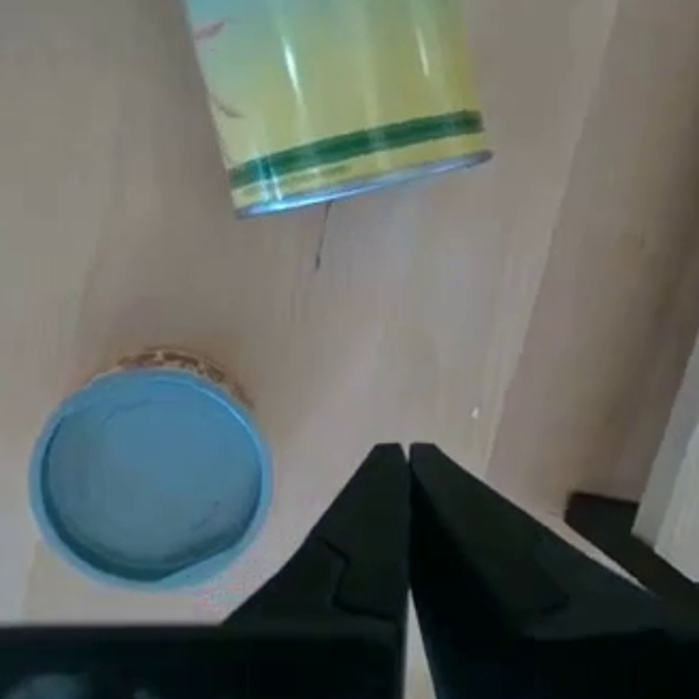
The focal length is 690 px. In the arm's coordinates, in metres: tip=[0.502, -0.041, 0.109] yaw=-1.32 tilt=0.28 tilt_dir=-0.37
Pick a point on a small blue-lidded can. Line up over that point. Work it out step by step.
Small blue-lidded can: at (154, 476)
Spot straight below the gripper: (304, 370)
Offset right in the picture ≈ -0.045 m
Offset up in the picture ≈ -0.024 m
Picture right, in the arm's axes = (cos(yaw), sin(yaw)) = (cos(-1.32), sin(-1.32)) = (0.248, -0.969)
Picture up, in the arm's axes = (-sin(yaw), cos(yaw)) = (0.969, 0.248)
Move = offset right * picture right + offset up * picture up = -0.045 * (0.248, -0.969) + (-0.024) * (0.969, 0.248) = (-0.034, 0.038) m
Goal = tip + move = (0.502, -0.041) + (-0.034, 0.038) = (0.468, -0.003) m
Length of the move = sqrt((-0.034)^2 + 0.038^2) = 0.051 m
Lined up before the move (within 0.02 m)? 0.051 >= 0.02, so no
